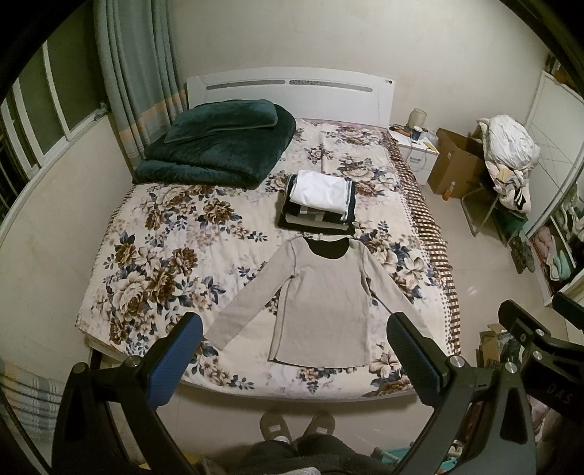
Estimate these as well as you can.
<question>Give me the range from the camera to the white headboard near column 292, row 90. Answer in inches.</question>
<answer>56.5</answer>
<question>Roughly how much farther back than the spot at pixel column 333, row 349 is the spot at pixel column 232, row 191 in inches?</question>
<answer>15.2</answer>
<question>Could you work out the distance between the spot at pixel column 332, row 161 and the white headboard near column 292, row 90 in inches?</question>
<answer>32.0</answer>
<question>From this vantage point, how far off is the spot at pixel column 332, row 161 in inches?</question>
<answer>47.3</answer>
<question>Depth estimate for the spot at pixel column 427, row 292, please. Answer in inches.</question>
<answer>28.7</answer>
<question>Compare the depth of the spot at pixel column 212, row 350 and the spot at pixel column 381, row 230; which is closer to the camera?</question>
<answer>spot at pixel column 212, row 350</answer>
<question>Tell me the distance between the camera and the spot at pixel column 376, row 334. Answer in inches.</question>
<answer>26.1</answer>
<question>how far is it the spot at pixel column 232, row 191 to the spot at pixel column 376, row 334
Answer in inches.</question>
<answer>34.3</answer>
